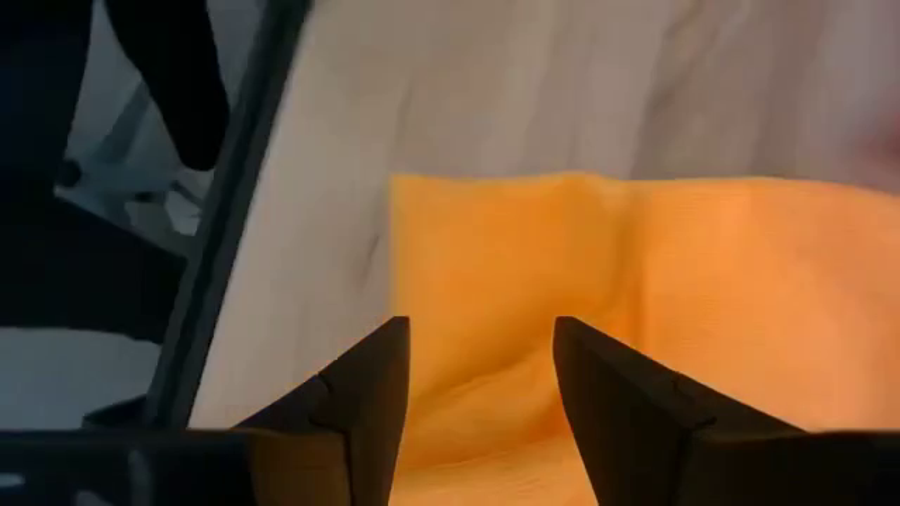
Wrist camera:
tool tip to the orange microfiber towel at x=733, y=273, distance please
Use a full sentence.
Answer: The orange microfiber towel sits 12.5 cm from the gripper's fingertips.
